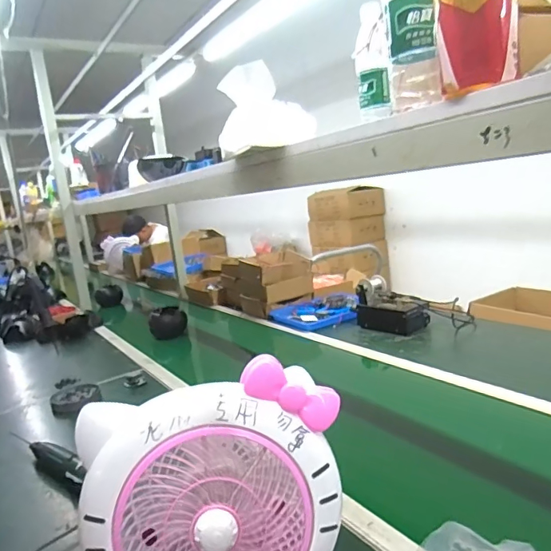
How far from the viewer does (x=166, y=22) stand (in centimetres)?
213.7

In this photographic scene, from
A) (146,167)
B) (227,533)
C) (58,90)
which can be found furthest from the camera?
(58,90)

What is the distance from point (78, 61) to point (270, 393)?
2287 mm

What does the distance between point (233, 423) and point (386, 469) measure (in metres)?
0.61

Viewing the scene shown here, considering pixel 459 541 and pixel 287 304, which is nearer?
pixel 459 541

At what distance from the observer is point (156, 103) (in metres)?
2.16

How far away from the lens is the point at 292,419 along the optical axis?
474mm

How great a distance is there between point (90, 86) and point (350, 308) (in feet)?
5.33

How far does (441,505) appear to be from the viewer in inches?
33.84

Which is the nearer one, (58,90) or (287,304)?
(287,304)

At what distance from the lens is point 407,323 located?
130.5cm

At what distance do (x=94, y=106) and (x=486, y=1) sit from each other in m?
2.22

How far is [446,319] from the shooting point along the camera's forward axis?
1.33 metres

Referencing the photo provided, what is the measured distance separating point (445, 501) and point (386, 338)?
1.697 feet

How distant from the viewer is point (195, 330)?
2355 mm

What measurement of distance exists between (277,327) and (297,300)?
15.5 cm

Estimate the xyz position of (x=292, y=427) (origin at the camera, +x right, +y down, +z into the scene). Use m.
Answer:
(0.017, 0.152, 0.471)

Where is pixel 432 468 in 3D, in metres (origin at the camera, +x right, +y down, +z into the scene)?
(0.300, 0.369, 0.903)

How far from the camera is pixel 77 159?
2.52 meters

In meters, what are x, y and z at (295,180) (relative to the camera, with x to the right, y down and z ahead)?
(0.027, -0.133, 0.657)

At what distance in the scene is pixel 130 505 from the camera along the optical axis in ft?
1.46

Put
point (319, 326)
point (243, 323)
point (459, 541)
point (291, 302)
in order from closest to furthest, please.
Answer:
point (459, 541)
point (319, 326)
point (291, 302)
point (243, 323)
